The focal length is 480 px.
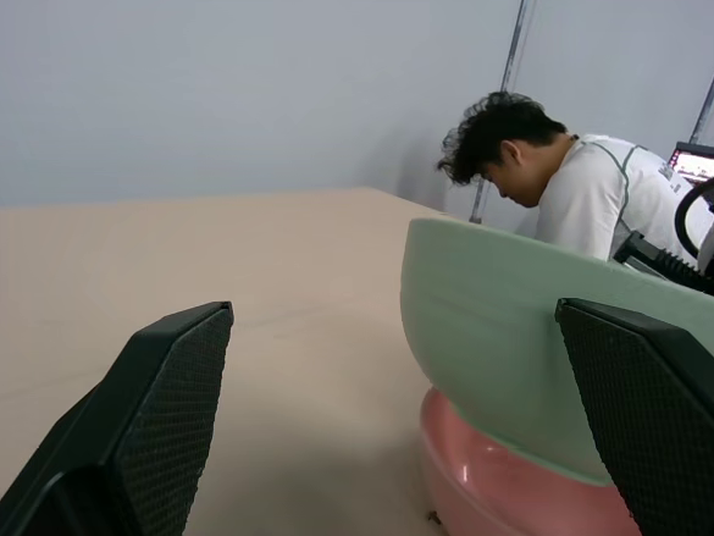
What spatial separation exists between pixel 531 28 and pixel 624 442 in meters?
1.436

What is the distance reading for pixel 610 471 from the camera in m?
0.081

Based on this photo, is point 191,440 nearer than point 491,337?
Yes

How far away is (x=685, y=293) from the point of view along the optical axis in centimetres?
10.2

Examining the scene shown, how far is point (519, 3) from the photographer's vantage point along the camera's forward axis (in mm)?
1257

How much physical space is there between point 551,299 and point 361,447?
0.667 feet

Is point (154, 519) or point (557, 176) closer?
point (154, 519)

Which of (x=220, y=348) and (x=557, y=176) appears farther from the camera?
(x=557, y=176)

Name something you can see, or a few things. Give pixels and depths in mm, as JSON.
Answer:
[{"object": "person", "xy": [547, 176], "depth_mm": 1050}, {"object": "green wall", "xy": [497, 335], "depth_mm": 120}]

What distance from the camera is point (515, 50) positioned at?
129.0cm

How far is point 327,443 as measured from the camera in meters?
0.282

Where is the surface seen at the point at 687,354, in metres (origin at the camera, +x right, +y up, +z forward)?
(0.048, -0.013, 0.069)

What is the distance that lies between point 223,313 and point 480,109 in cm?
116.9

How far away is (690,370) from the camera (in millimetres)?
66

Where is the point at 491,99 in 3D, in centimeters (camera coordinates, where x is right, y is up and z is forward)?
(32.0, 40.2, 115.4)

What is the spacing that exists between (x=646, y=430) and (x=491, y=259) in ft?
0.172

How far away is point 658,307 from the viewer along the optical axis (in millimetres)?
103

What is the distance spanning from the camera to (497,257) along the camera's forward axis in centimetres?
11.5
